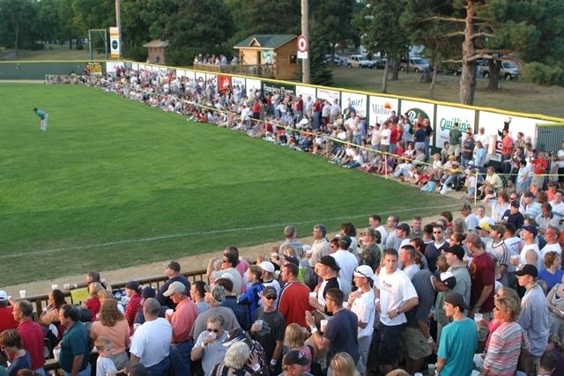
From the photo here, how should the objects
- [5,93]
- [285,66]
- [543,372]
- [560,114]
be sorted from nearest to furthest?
[543,372] < [560,114] < [5,93] < [285,66]

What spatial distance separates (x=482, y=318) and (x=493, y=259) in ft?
3.34

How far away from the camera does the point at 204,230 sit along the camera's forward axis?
16.5 metres

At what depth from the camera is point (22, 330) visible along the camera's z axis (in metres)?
7.04

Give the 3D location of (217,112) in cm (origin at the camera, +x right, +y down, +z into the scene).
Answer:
(-341, -399, 3531)

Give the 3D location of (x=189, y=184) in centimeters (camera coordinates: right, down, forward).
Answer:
(-296, -11, 2134)

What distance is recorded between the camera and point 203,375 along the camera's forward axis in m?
7.39

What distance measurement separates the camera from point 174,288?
24.2 feet

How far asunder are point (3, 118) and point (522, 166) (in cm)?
2863

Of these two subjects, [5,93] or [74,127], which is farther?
[5,93]

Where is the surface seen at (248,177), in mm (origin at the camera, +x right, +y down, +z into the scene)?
(-1092, -349, 22188)

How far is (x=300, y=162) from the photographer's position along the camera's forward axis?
24438 mm

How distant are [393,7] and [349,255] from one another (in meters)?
46.5

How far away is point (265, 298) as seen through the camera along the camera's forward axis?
6926 mm

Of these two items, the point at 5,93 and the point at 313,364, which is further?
the point at 5,93

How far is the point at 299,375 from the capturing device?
218 inches

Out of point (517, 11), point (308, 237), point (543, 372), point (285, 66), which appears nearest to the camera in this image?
point (543, 372)

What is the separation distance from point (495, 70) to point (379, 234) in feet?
156

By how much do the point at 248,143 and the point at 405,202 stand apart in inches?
438

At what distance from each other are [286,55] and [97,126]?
32510mm

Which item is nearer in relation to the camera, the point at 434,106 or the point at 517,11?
the point at 434,106

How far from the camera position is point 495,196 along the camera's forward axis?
17156 mm

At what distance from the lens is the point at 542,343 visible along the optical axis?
7434 millimetres
